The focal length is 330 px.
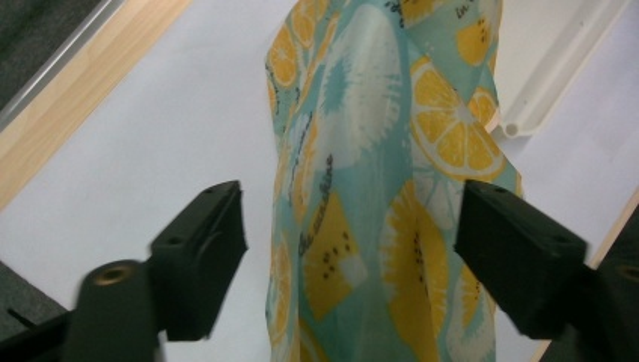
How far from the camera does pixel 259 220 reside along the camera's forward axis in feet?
1.079

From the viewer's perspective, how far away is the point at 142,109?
34.0cm

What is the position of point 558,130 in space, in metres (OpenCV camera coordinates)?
(0.255, -0.055, 0.347)

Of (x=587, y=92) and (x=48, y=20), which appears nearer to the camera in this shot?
(x=587, y=92)

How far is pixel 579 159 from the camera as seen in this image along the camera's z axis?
1.131ft

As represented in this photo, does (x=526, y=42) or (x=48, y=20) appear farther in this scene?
(x=48, y=20)

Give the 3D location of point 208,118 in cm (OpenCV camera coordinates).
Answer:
(-11.6, -6.6, 34.0)

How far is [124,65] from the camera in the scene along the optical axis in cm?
35.5

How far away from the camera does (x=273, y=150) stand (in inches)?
13.29

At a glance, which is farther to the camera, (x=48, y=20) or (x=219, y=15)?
(x=48, y=20)

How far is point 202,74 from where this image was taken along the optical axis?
346 millimetres

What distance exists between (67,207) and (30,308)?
85.2 cm

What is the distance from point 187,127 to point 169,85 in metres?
0.051

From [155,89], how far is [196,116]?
0.174 ft

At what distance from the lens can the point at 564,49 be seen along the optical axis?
1.172ft

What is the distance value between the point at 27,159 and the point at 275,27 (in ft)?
0.963

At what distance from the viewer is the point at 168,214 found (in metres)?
0.327

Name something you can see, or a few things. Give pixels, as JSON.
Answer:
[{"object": "cloth", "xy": [362, 187]}]
